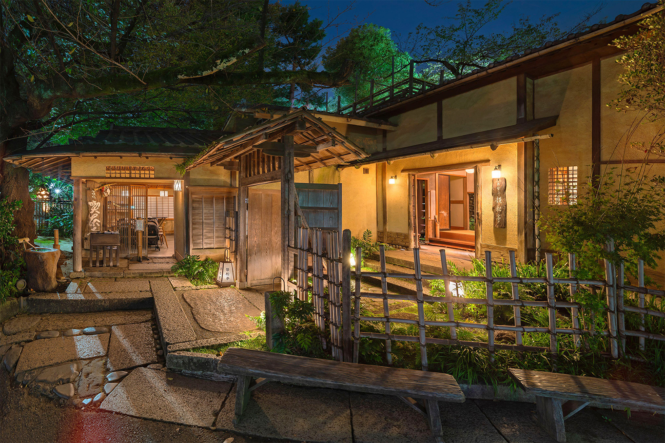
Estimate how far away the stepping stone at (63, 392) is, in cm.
430.9
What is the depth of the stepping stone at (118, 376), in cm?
463.7
